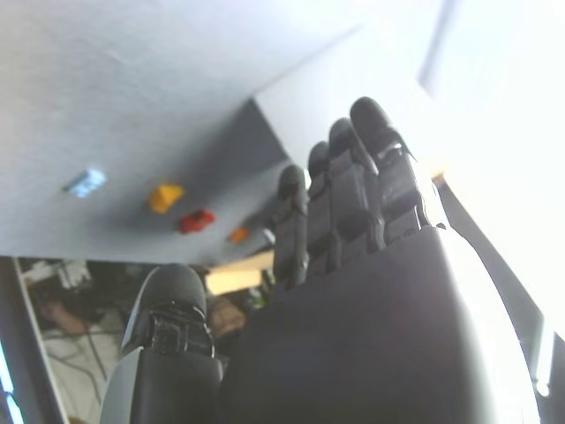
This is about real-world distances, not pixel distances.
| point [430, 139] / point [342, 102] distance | 9 cm |
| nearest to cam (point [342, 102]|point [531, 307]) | Point [342, 102] |
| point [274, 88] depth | 30 cm |
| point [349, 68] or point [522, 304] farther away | Point [522, 304] |
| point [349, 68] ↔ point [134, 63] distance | 19 cm |
